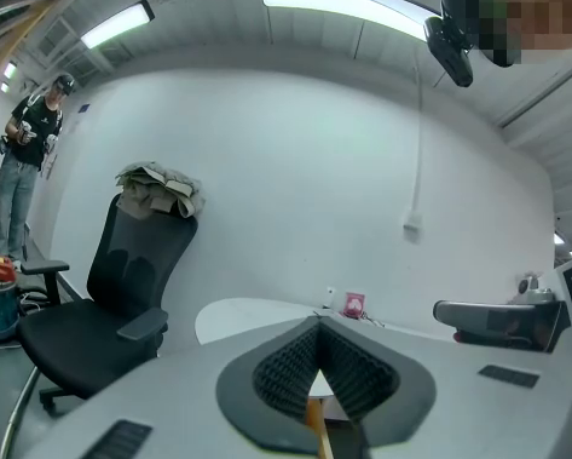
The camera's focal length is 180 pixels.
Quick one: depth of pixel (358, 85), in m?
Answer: roughly 1.01 metres
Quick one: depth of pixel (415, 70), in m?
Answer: roughly 0.92 metres
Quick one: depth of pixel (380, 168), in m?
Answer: roughly 0.91 metres
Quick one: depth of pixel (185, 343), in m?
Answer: roughly 0.88 metres
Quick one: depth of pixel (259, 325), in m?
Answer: roughly 0.52 metres
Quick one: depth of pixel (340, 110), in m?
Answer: roughly 0.99 metres
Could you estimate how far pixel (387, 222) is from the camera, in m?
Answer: roughly 0.87 metres
